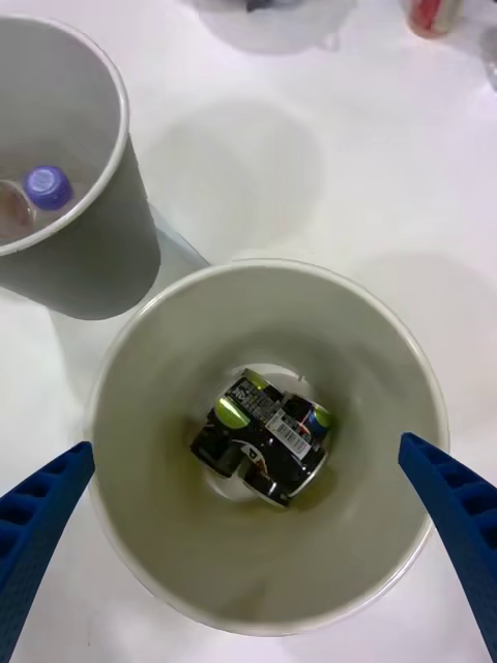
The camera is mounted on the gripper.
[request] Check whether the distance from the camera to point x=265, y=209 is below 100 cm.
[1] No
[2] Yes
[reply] 2
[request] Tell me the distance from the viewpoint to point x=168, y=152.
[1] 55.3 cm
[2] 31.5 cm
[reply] 1
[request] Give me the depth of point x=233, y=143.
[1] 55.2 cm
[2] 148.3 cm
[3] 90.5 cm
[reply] 1
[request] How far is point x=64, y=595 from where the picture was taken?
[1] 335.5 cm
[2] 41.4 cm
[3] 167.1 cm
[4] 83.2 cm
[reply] 2
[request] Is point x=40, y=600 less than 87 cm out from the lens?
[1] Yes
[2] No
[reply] 1
